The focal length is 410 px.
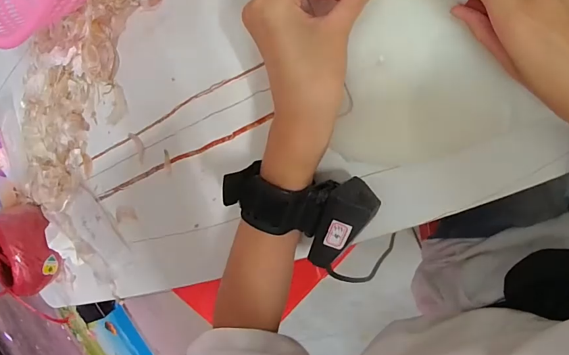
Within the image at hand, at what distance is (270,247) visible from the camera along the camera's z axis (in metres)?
0.310

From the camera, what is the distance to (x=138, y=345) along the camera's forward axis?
0.967m

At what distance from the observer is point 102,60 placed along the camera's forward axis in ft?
1.163

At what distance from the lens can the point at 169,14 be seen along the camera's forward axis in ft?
1.059

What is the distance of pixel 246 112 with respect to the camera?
0.319 meters

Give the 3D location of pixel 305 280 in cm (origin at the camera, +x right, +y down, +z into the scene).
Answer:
(3.1, 17.9, 69.5)

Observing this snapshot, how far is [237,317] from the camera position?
34.6cm

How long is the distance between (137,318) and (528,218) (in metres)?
1.400

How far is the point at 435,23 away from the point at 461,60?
0.100 feet

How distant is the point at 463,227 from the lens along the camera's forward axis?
1.380ft

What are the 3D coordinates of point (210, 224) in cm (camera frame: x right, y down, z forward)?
(-6.9, 4.3, 36.8)

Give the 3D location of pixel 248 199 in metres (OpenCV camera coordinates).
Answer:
(-0.025, 0.015, 0.275)

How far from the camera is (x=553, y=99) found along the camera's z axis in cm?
18.0

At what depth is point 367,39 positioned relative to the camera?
10.46 inches

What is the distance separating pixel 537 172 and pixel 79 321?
1.237 meters
